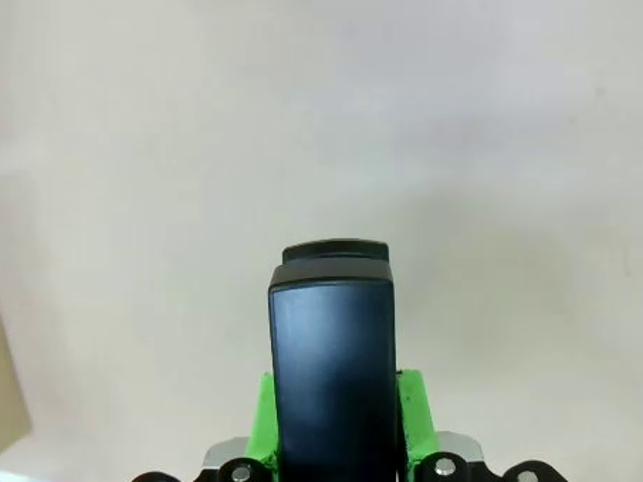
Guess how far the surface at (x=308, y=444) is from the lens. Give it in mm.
Somewhere near 114 mm.
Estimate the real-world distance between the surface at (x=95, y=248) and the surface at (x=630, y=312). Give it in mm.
I'd say 389 mm.
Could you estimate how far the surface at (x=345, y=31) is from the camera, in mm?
About 306 mm.
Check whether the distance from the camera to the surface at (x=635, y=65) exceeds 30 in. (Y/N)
N.
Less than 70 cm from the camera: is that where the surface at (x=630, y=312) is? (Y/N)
Y.
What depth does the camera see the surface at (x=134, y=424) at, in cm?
40.1 cm or so.
